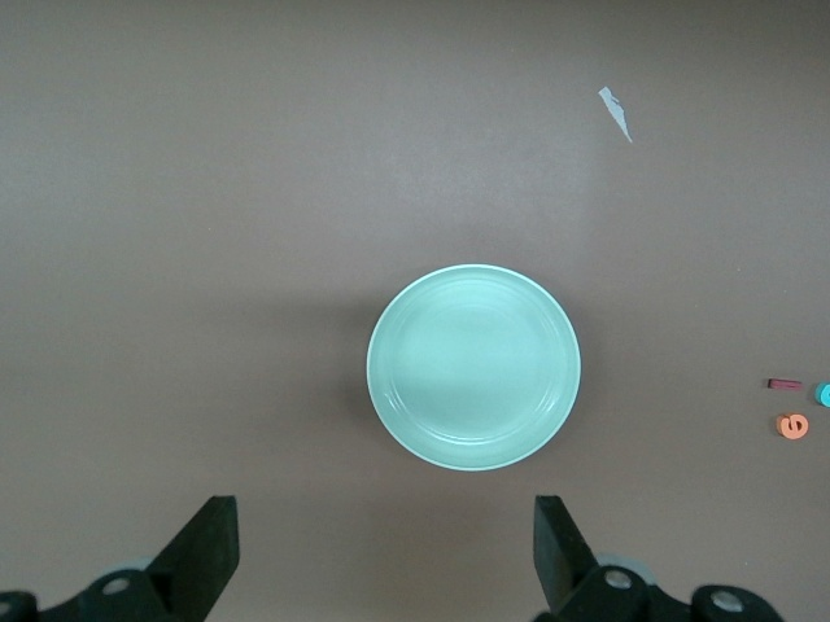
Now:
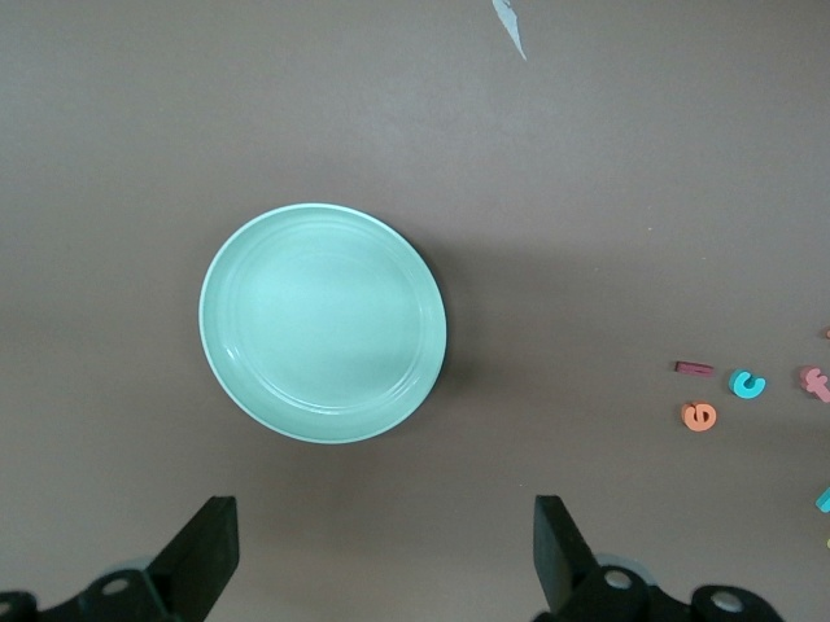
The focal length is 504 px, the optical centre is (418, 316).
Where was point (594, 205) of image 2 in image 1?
[692, 253]
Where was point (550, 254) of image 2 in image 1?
[658, 295]
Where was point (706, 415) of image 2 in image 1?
[799, 424]
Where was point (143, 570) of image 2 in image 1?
on the gripper
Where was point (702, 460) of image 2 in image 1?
[798, 465]
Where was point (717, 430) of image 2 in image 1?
[810, 438]
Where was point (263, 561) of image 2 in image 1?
[408, 589]
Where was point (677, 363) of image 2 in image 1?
[770, 380]
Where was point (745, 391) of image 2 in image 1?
out of view
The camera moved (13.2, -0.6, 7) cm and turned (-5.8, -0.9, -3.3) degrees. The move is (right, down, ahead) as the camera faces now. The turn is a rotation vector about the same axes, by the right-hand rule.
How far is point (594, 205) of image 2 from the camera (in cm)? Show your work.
In image 1: (692, 253)
Lens distortion: small
Corrected for the turn = (692, 253) rotated by (5.8, 0.9, 3.3) degrees = (712, 216)
Shift in x = 712 − 594 = 118 px
Pixels from centre = 712 − 418 = 294 px
Depth = (focal length × move right − pixels from centre × move ahead) / shift = (504 × 13.2 − 294 × 7) / 118 = (6652.8 − 2058) / 118 = 4594.8 / 118 = 38.9 cm
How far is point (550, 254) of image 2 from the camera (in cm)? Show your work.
In image 1: (658, 295)
Lens distortion: small
Corrected for the turn = (658, 295) rotated by (5.8, 0.9, 3.3) degrees = (672, 258)
Shift in x = 672 − 550 = 122 px
Pixels from centre = 672 − 418 = 254 px
Depth = (focal length × move right − pixels from centre × move ahead) / shift = (504 × 13.2 − 254 × 7) / 122 = (6652.8 − 1778) / 122 = 4874.8 / 122 = 40.0 cm
